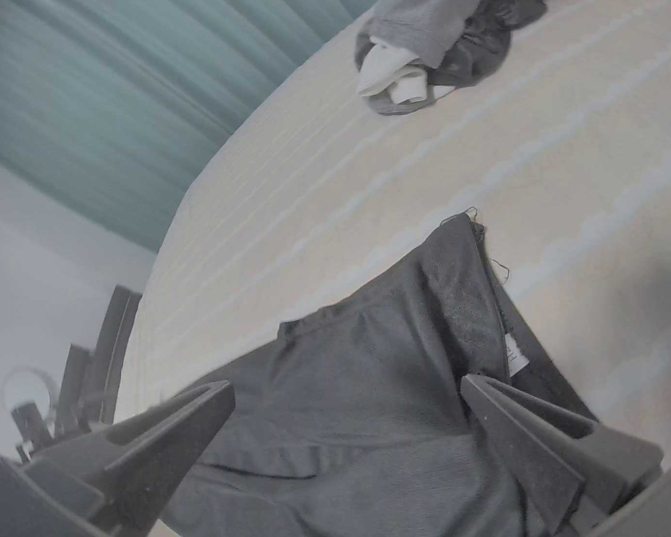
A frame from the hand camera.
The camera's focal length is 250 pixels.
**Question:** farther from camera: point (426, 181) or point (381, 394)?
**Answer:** point (426, 181)

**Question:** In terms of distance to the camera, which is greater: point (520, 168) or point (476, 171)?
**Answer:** point (476, 171)

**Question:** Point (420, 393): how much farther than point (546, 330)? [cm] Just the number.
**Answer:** 3.0

